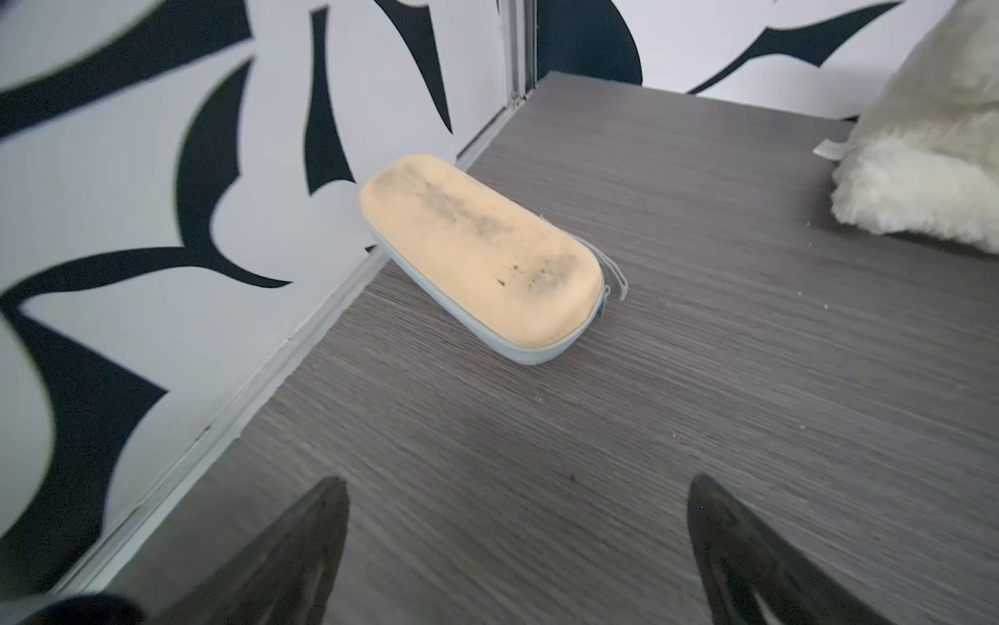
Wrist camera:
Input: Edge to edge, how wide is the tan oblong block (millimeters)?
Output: 76 mm
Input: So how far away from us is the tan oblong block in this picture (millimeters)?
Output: 199 mm
